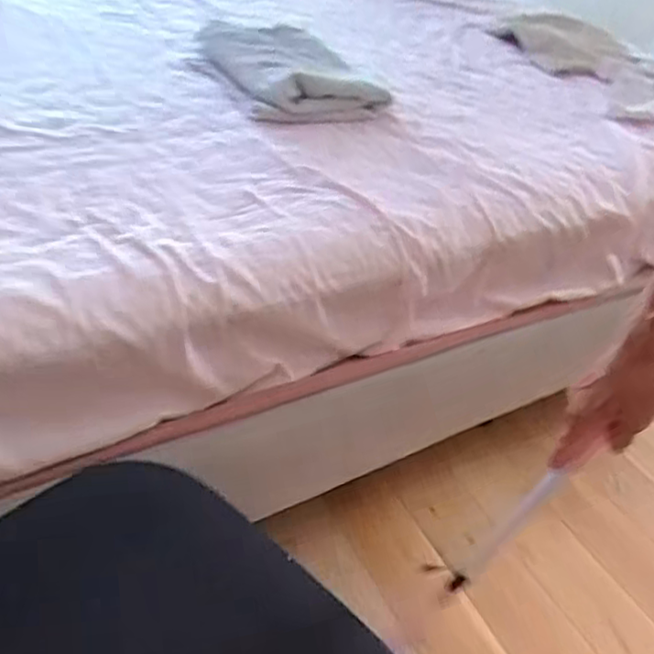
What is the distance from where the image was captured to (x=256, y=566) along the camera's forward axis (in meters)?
0.577

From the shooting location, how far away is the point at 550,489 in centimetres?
62.7

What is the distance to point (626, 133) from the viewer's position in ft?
3.972

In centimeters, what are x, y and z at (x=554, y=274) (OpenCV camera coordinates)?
(34.2, -7.9, 100.9)

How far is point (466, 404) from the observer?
103.7cm

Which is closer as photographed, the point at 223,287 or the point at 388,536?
the point at 223,287

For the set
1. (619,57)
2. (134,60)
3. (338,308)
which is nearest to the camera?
(338,308)

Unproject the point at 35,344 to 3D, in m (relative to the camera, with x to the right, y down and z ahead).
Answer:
(-0.273, 0.017, 0.629)

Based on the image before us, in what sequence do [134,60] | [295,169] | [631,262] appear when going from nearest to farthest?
1. [295,169]
2. [631,262]
3. [134,60]

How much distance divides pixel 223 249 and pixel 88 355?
0.206 meters

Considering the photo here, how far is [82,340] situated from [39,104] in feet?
1.728

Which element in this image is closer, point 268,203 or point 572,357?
point 268,203

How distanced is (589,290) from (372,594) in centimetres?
57.0

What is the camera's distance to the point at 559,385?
117.2 cm

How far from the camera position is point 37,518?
0.548 m

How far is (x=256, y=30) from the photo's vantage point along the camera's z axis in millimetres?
1243

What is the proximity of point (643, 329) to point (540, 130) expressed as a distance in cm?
82.2

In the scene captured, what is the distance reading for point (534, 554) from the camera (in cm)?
97.0

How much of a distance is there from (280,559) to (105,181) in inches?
20.80

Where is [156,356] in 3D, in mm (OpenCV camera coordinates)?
(-178, 31, 701)

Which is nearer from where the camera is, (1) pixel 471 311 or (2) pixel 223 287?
(2) pixel 223 287

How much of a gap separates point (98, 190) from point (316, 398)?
14.65 inches

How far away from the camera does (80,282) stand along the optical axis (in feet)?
2.241
